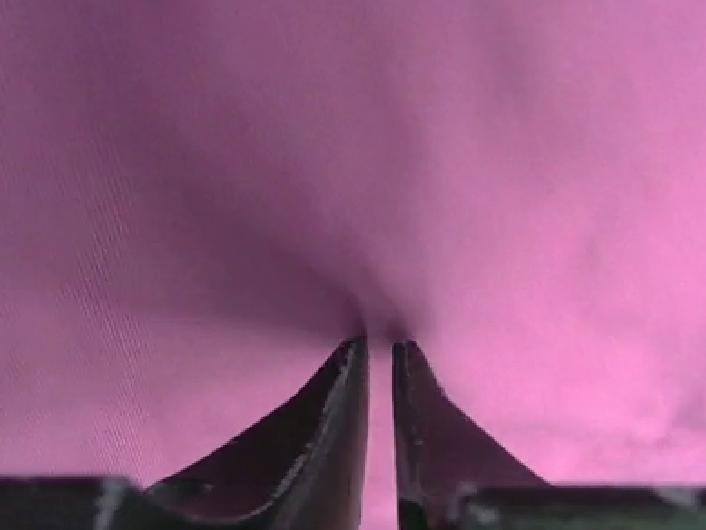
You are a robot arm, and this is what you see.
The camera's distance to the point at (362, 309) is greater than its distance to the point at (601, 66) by 3.6 centimetres.
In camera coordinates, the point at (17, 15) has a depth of 8.5 centimetres.
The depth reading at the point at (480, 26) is 10.1 centimetres.
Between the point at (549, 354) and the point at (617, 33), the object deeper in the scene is the point at (549, 354).
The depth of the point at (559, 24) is 10.3 centimetres.
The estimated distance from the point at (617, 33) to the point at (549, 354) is 10.1 centimetres.
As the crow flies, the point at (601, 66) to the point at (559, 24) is 1.3 centimetres.
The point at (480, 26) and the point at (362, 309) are 6.6 centimetres apart.
